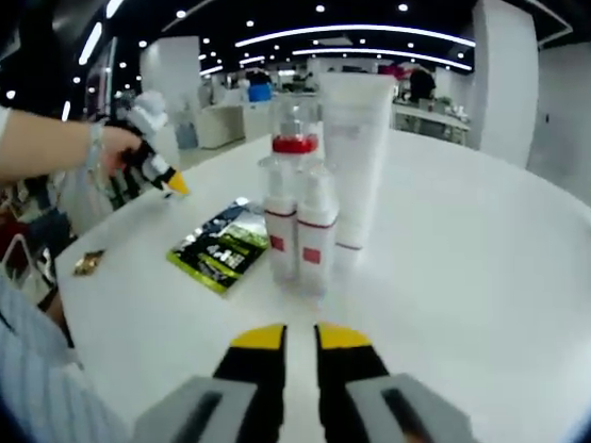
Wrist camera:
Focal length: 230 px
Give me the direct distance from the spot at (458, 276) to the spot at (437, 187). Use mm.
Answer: 263 mm
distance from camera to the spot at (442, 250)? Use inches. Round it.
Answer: 10 in
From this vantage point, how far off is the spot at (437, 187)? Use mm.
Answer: 405 mm
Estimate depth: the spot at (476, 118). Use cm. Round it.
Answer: 169 cm
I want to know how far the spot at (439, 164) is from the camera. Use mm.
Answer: 537 mm
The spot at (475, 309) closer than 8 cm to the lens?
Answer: No
